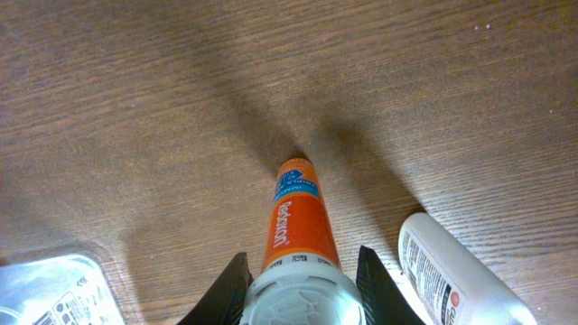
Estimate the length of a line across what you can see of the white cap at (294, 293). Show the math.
Physical size: about 2.9 cm
Opposite edges: (247, 293), (358, 293)
Size in pixels = 358 - 247 = 111 px
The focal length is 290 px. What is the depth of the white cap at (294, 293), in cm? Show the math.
Depth = focal length * physical size / size in pixels = 290 * 2.9 / 111 = 7.6 cm
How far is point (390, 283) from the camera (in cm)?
7.0
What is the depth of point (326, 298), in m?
0.073
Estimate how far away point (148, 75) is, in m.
0.194
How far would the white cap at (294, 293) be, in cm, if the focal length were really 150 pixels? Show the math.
Depth = focal length * physical size / size in pixels = 150 * 2.9 / 111 = 3.9 cm
